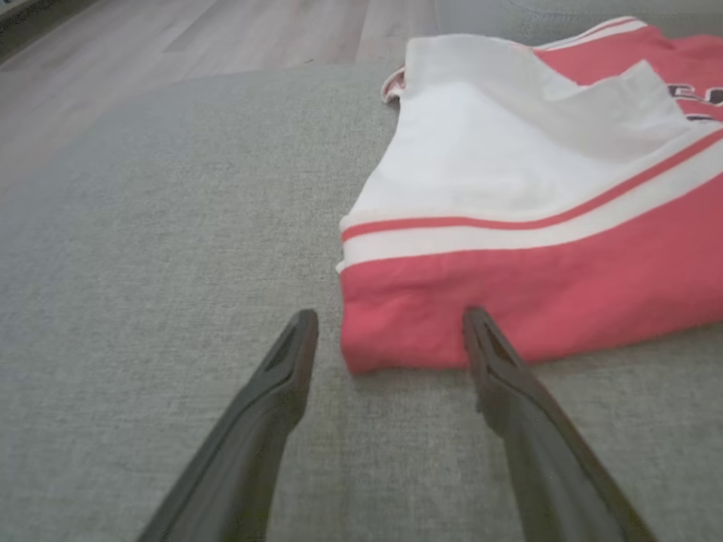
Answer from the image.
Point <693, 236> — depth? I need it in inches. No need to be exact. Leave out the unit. 4
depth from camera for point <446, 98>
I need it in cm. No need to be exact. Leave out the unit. 16
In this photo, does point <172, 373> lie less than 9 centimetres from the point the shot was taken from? no
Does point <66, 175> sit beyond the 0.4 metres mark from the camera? no
